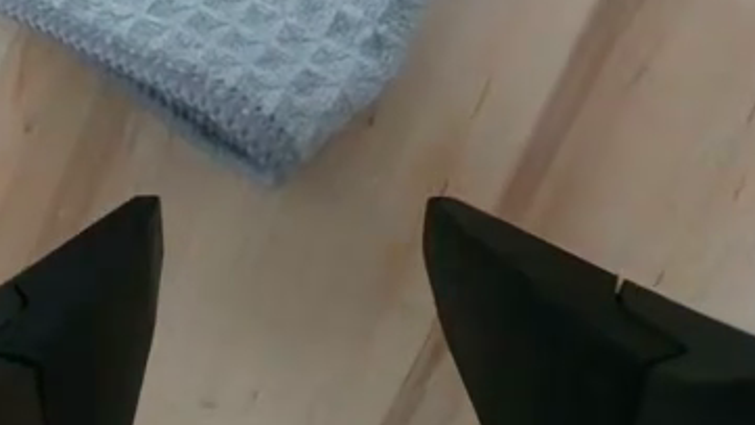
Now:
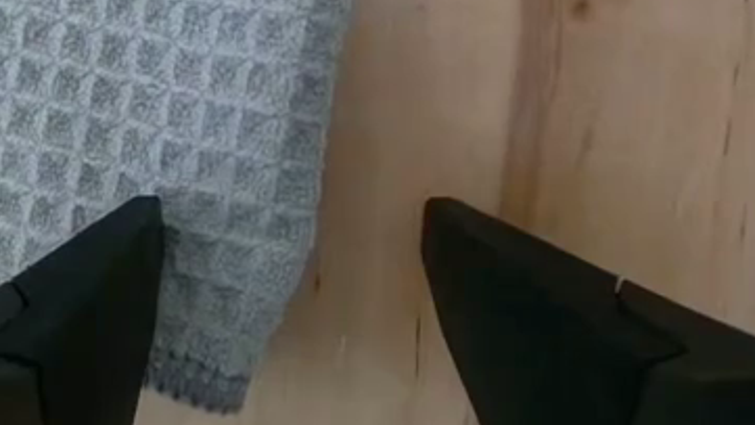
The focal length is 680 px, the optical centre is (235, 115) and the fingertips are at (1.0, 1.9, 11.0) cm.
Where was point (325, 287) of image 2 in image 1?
[377, 126]
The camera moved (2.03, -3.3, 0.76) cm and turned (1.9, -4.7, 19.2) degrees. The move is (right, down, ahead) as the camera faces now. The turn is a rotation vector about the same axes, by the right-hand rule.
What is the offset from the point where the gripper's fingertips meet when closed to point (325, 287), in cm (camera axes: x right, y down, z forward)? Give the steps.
In image 1: (377, 126)
Lens distortion: small
Corrected for the turn = (377, 126) rotated by (-1.9, 4.7, -19.2) degrees = (435, 91)
Shift in y = 91 - 287 = -196 px
Pixels from centre = 91 - 115 = -24 px
Depth = (focal length * move down - pixels from centre * move ahead) / shift = (680 * (-3.3) - (-24) * 0.76) / (-196) = (-2244 - (-18.24)) / (-196) = -2225.76 / (-196) = 11.4 cm
Right of the camera = (x - centre x) * depth / focal length = (325 - 235) * 11.4 / 680 = 1.5 cm
Down from the camera = (y - centre y) * depth / focal length = (287 - 115) * 11.4 / 680 = 2.9 cm
Offset = (right, down, depth) - fingertips = (1.5, 2.9, 11.4) - (1.0, 1.9, 11.0) = (0.5, 1.0, 0.4) cm
Would closing now pinch that exact spot? maybe
